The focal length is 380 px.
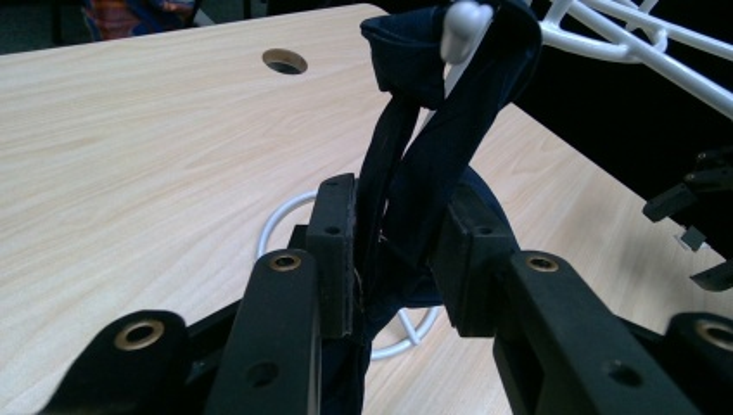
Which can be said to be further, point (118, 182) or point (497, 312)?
point (118, 182)

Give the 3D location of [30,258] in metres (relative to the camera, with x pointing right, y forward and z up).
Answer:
(-0.191, 0.211, -0.029)

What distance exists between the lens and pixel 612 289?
350 mm

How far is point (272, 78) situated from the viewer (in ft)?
1.282

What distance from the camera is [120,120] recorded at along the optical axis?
294 millimetres

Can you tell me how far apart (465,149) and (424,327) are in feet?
0.639

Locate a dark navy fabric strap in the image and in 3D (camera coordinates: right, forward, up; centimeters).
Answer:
[407,184], at (1.0, 9.5, 0.6)

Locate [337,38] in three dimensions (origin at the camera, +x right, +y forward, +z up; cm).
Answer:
(-3.8, 49.0, 22.1)

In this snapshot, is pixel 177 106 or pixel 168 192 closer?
pixel 168 192

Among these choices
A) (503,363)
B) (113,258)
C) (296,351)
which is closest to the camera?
(296,351)

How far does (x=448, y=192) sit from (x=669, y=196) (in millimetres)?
361

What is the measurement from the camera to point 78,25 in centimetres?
126.7

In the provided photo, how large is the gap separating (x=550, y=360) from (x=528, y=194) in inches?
14.91

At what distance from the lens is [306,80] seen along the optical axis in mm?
409

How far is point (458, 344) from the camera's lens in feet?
0.859

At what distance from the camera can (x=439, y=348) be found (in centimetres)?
25.5

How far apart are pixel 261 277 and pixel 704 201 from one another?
1.336ft

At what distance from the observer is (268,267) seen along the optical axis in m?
0.074
